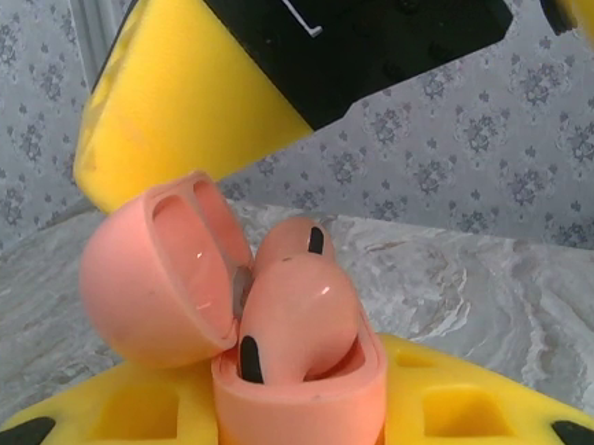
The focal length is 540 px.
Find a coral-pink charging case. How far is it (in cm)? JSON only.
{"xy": [163, 258], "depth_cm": 6.0}
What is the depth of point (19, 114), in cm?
68.5
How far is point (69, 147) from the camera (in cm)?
77.1
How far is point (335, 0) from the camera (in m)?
0.14
